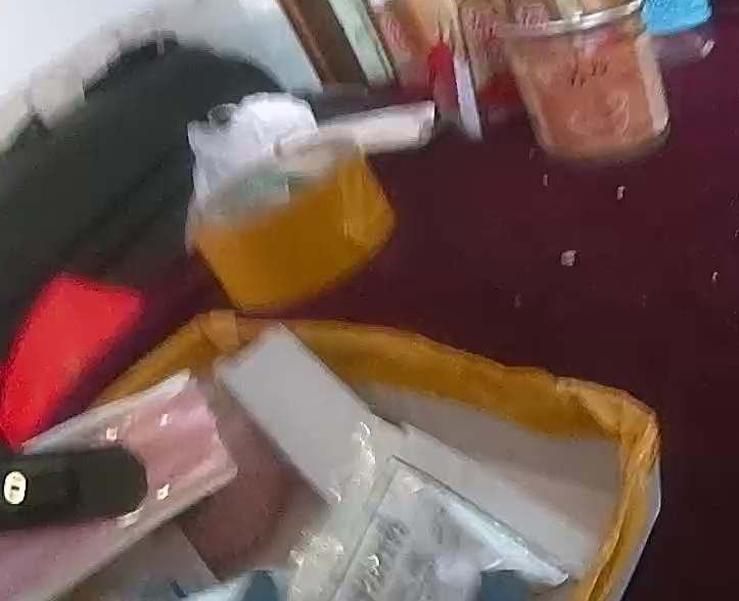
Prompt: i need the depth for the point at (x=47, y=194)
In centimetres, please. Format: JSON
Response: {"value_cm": 111.2}

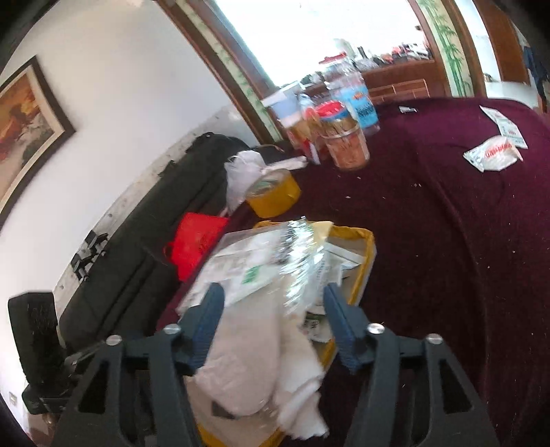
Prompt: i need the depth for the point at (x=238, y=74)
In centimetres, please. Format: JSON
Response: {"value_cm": 127.6}

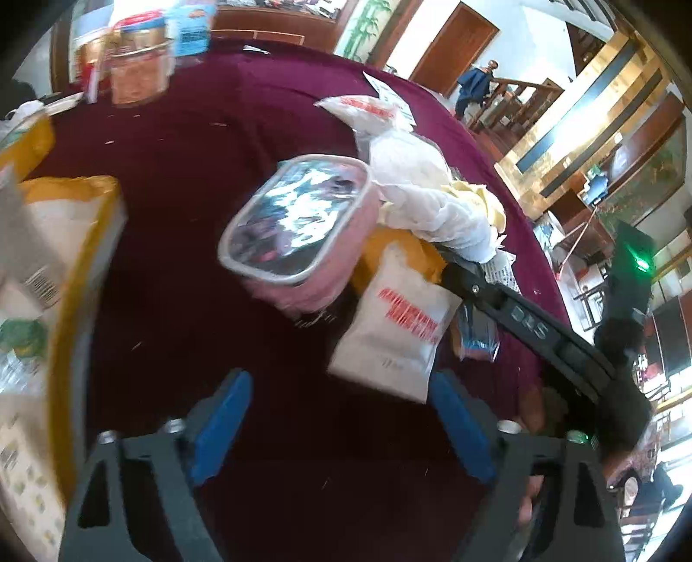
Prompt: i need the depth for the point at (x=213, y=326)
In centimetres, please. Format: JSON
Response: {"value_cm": 13.3}

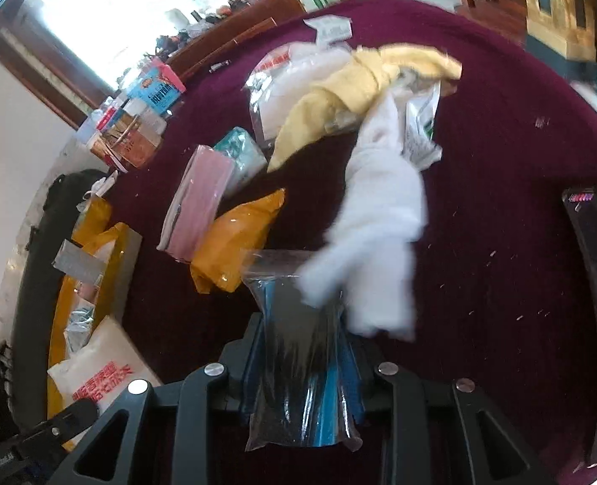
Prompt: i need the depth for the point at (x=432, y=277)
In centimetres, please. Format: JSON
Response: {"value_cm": 12.4}

